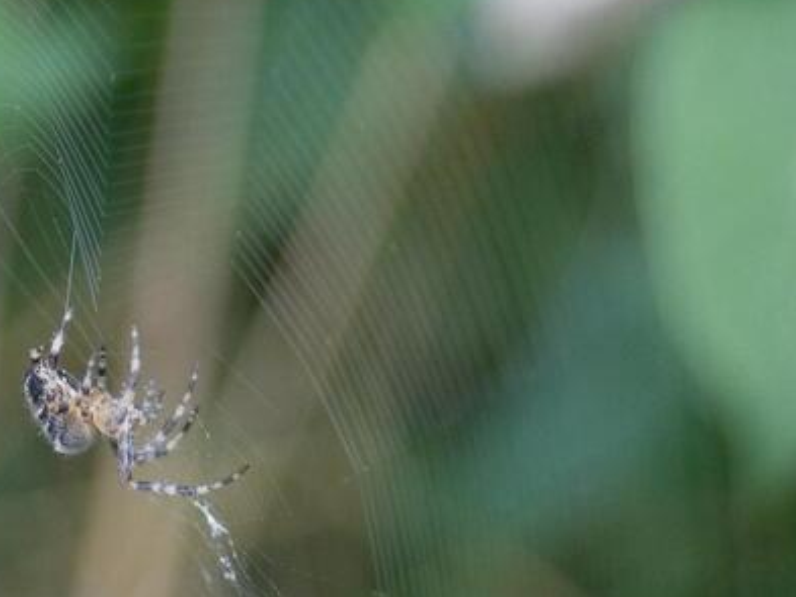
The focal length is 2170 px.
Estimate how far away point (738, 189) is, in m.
0.10
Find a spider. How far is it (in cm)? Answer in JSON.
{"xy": [110, 413], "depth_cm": 16.8}
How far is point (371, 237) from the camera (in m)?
0.15
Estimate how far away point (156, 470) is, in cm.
16.4
